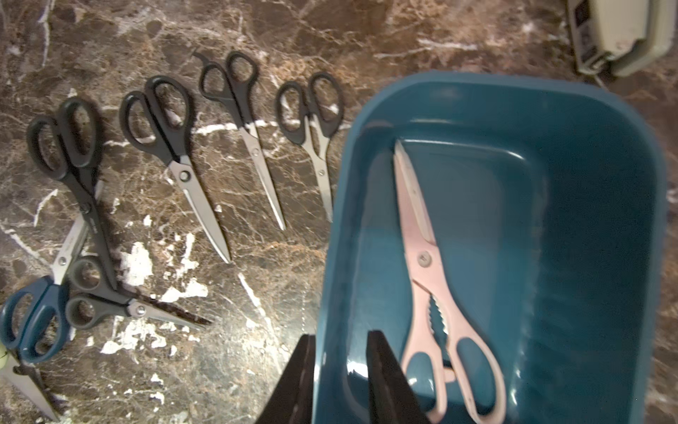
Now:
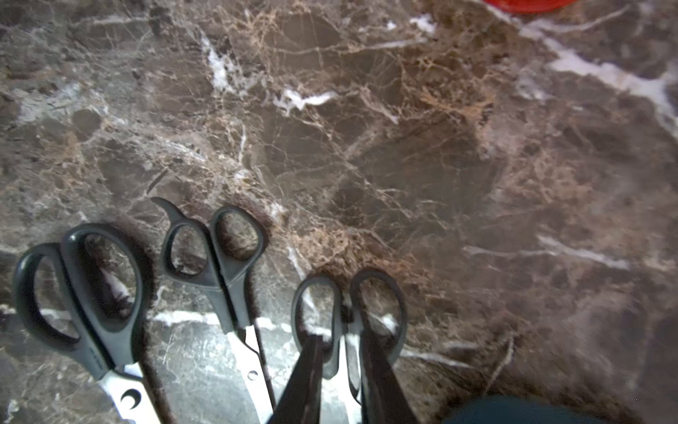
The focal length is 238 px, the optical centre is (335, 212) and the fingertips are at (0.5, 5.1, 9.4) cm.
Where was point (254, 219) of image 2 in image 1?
[250, 61]
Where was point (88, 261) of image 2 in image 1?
[158, 100]
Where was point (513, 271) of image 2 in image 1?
[406, 63]
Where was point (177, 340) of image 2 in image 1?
[210, 143]
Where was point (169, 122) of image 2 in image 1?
[199, 18]
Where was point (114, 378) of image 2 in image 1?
[175, 164]
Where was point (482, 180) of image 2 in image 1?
[380, 14]
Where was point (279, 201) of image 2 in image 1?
[263, 49]
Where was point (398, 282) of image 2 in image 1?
[337, 82]
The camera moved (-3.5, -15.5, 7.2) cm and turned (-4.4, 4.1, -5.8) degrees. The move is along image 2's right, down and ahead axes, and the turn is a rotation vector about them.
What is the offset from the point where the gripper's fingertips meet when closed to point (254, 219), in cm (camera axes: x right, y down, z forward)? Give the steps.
Match in image 1: (250, 61)
Lens distortion: small, but non-square pixels can throw off triangulation
Estimated depth ≈ 12.4 cm
Right of the camera = (x - centre x) * depth / focal length = (254 - 335) * 12.4 / 238 = -4.2 cm
Down from the camera = (y - centre y) * depth / focal length = (219 - 212) * 12.4 / 238 = 0.4 cm
From the fingertips = (right, down, depth) - fingertips = (-4.2, 0.4, 12.4) - (0.5, 5.1, 9.4) = (-4.7, -4.7, 3.0) cm
Is that point where the fingertips would close? no
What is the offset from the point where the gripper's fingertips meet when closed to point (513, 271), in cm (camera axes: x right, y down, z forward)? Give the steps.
Match in image 1: (406, 63)
Lens distortion: small, but non-square pixels can throw off triangulation
Estimated depth ≈ 12.4 cm
Right of the camera ≈ 9.3 cm
Down from the camera ≈ 2.9 cm
From the fingertips = (right, down, depth) - fingertips = (9.3, 2.9, 12.4) - (0.5, 5.1, 9.4) = (8.8, -2.2, 3.0) cm
Is that point where the fingertips would close? no
